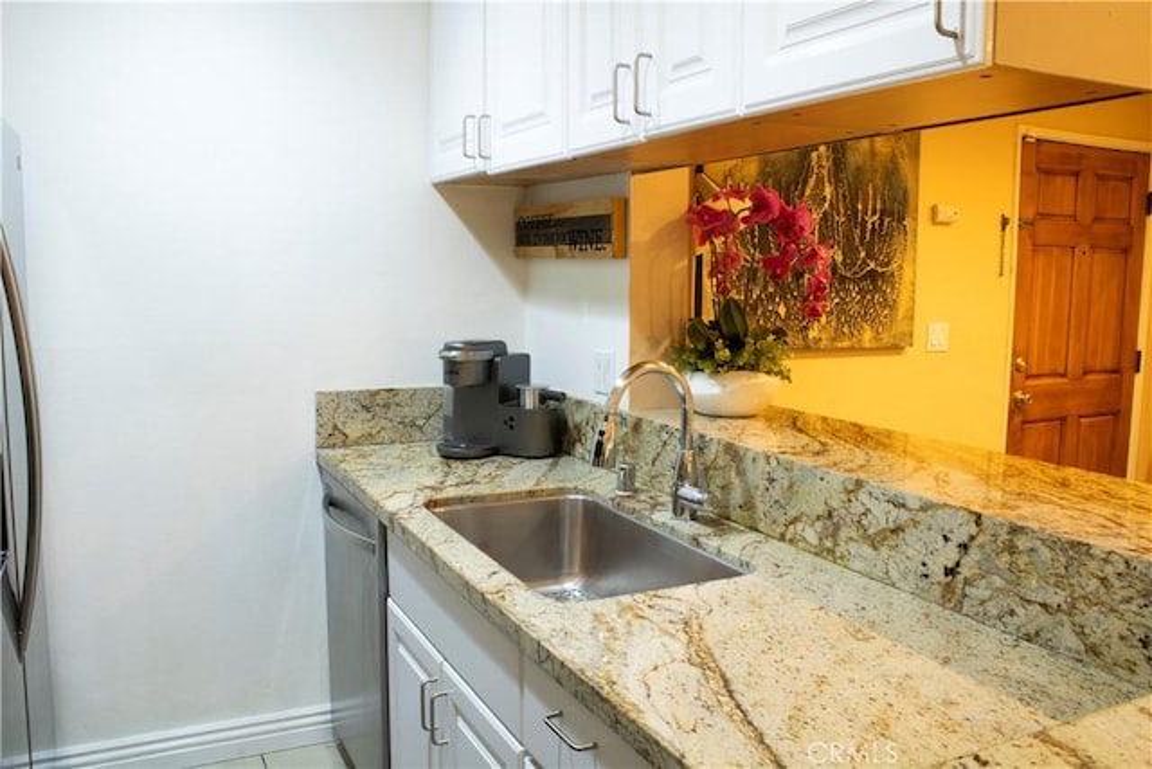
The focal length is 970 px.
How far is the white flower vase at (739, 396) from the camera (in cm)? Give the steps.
Endpoints: (689, 384), (782, 382)
Physical span ≈ 20.9 cm
Span in pixels = √((782 - 689)² + (384 - 382)²) = 93 px
Distance = focal length · physical span / span in pixels = 970 · 20.9 / 93 = 218.0 cm
